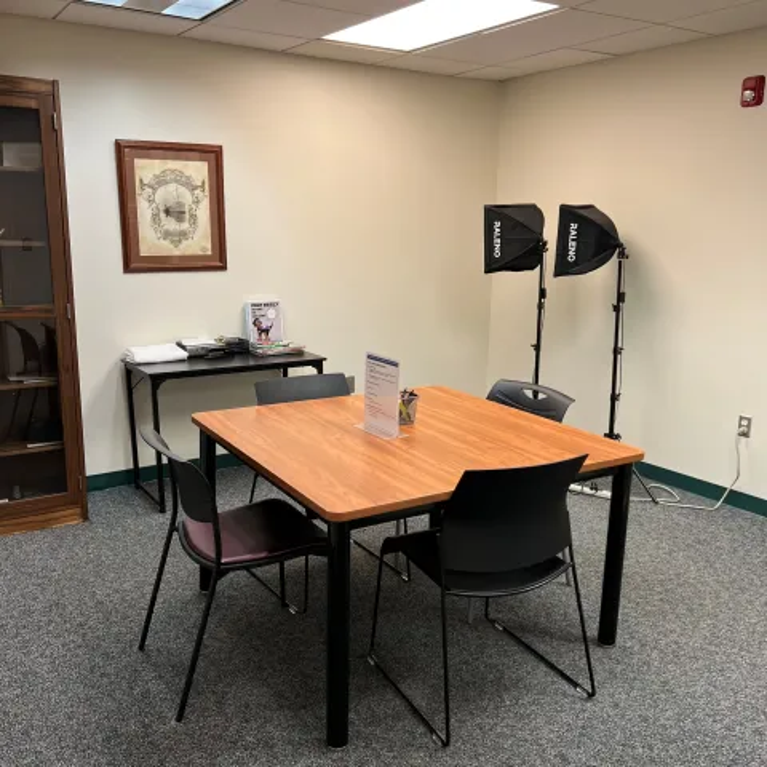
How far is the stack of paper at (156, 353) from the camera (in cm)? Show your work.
Edges: (124, 357), (186, 351)
Physical span ≈ 33.2 cm
Span in the image = √((186 - 124)² + (357 - 351)²) = 62 px
Focal length ≈ 740 px
Distance from the camera = focal length × physical span / span in the image = 740 × 33.2 / 62 = 396.3 cm
